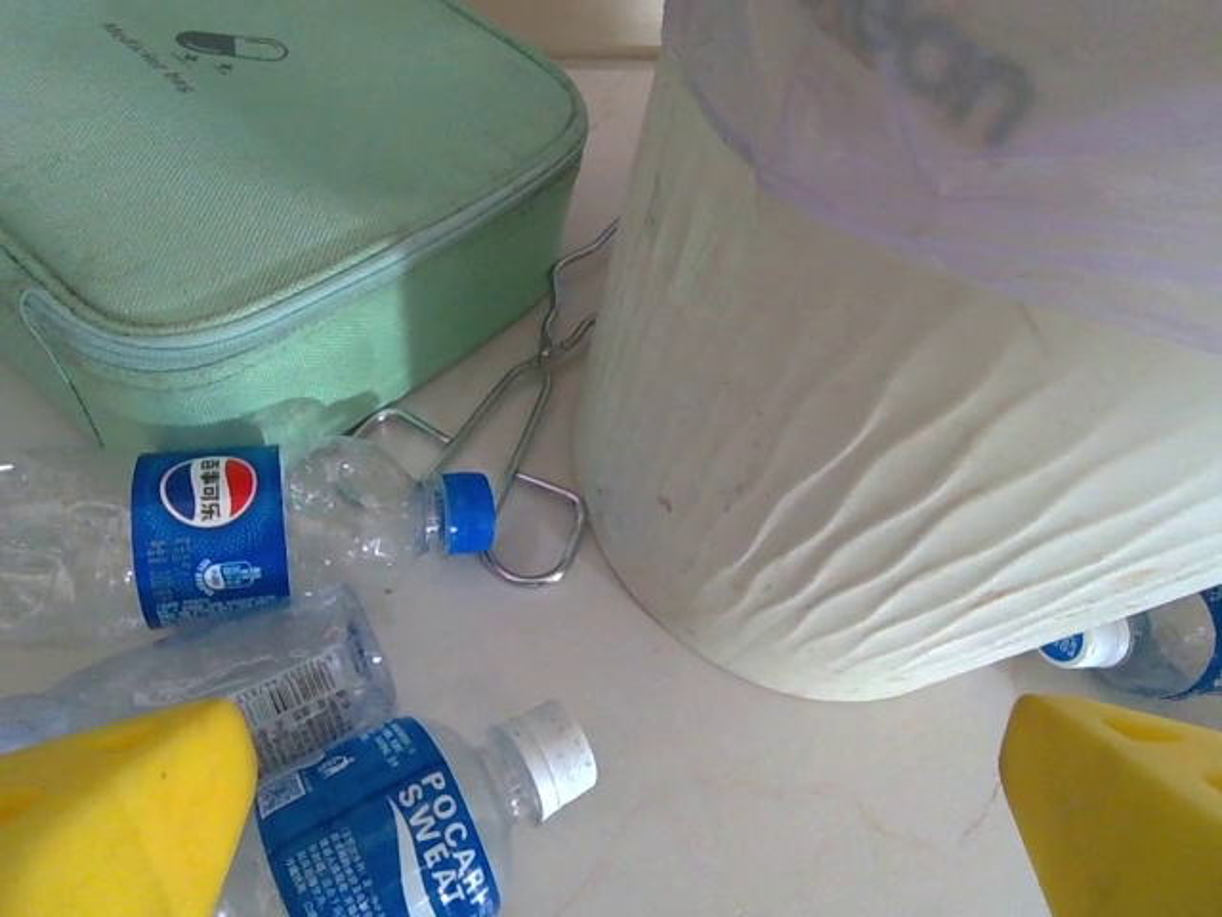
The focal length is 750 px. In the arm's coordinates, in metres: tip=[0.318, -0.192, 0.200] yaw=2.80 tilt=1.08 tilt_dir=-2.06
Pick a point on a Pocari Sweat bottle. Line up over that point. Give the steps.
Pocari Sweat bottle: at (411, 824)
Going straight down, the gripper lands at: (494, 862)
Offset right in the image ≈ -0.023 m
Offset up in the image ≈ 0.007 m
Image right, in the arm's axes = (cos(yaw), sin(yaw)) = (cos(2.80), sin(2.80)) = (-0.942, 0.335)
Image up, in the arm's axes = (-sin(yaw), cos(yaw)) = (-0.335, -0.942)
Move = offset right × image right + offset up × image up = -0.023 × (-0.942, 0.335) + 0.007 × (-0.335, -0.942) = (0.019, -0.014) m
Goal = tip + move = (0.318, -0.192) + (0.019, -0.014) = (0.337, -0.206) m
Distance to move = √(0.019² + (-0.014)²) = 0.024 m
Lined up before the move (within 0.02 m)? 0.024 ≥ 0.02, so no
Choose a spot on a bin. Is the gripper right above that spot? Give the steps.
Bin: at (860, 480)
Going straight down, the gripper lands at: (494, 862)
Offset right in the image ≈ 0.069 m
Offset up in the image ≈ 0.072 m
Image right, in the arm's axes = (cos(yaw), sin(yaw)) = (cos(2.80), sin(2.80)) = (-0.942, 0.335)
Image up, in the arm's axes = (-sin(yaw), cos(yaw)) = (-0.335, -0.942)
Move = offset right × image right + offset up × image up = 0.069 × (-0.942, 0.335) + 0.072 × (-0.335, -0.942) = (-0.089, -0.045) m
Goal = tip + move = (0.318, -0.192) + (-0.089, -0.045) = (0.229, -0.237) m
Distance to move = √((-0.089)² + (-0.045)²) = 0.100 m
Lined up (within 0.02 m)? 0.100 ≥ 0.02, so no
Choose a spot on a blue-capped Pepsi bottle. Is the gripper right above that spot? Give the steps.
Blue-capped Pepsi bottle: at (212, 537)
Going straight down, the gripper lands at: (494, 862)
Offset right in the image ≈ -0.091 m
Offset up in the image ≈ 0.083 m
Image right, in the arm's axes = (cos(yaw), sin(yaw)) = (cos(2.80), sin(2.80)) = (-0.942, 0.335)
Image up, in the arm's axes = (-sin(yaw), cos(yaw)) = (-0.335, -0.942)
Move = offset right × image right + offset up × image up = -0.091 × (-0.942, 0.335) + 0.083 × (-0.335, -0.942) = (0.058, -0.109) m
Goal = tip + move = (0.318, -0.192) + (0.058, -0.109) = (0.376, -0.301) m
Distance to move = √(0.058² + (-0.109)²) = 0.123 m
Lined up (within 0.02 m)? 0.123 ≥ 0.02, so no
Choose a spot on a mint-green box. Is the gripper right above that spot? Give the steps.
Mint-green box: at (251, 191)
Going straight down, the gripper lands at: (494, 862)
Offset right in the image ≈ -0.104 m
Offset up in the image ≈ 0.192 m
Image right, in the arm's axes = (cos(yaw), sin(yaw)) = (cos(2.80), sin(2.80)) = (-0.942, 0.335)
Image up, in the arm's axes = (-sin(yaw), cos(yaw)) = (-0.335, -0.942)
Move = offset right × image right + offset up × image up = -0.104 × (-0.942, 0.335) + 0.192 × (-0.335, -0.942) = (0.034, -0.216) m
Goal = tip + move = (0.318, -0.192) + (0.034, -0.216) = (0.352, -0.408) m
Distance to move = √(0.034² + (-0.216)²) = 0.219 m
Lined up (within 0.02 m)? 0.219 ≥ 0.02, so no
